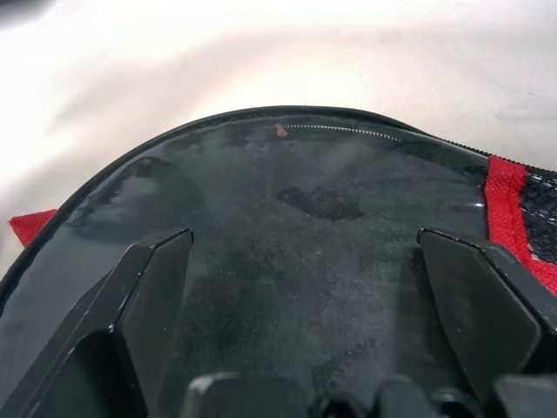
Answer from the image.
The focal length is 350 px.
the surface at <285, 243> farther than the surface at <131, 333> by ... 2.0 in
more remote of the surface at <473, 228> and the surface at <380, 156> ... the surface at <380, 156>
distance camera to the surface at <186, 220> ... 4.9 in
